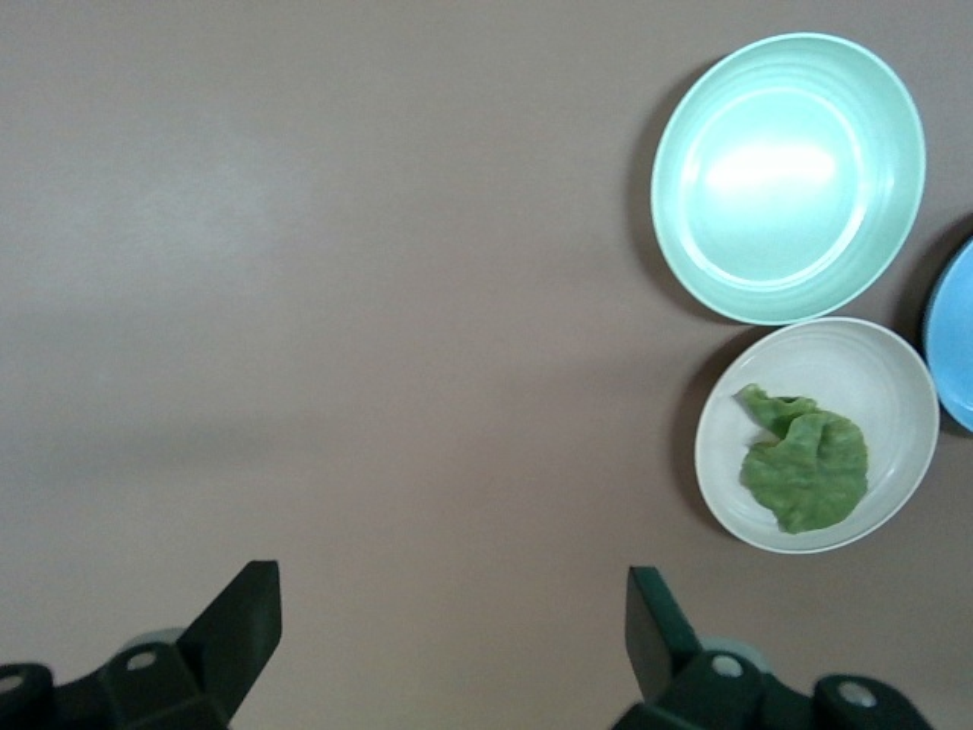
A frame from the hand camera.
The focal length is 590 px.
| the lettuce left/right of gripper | right |
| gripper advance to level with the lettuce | 12.1 inches |
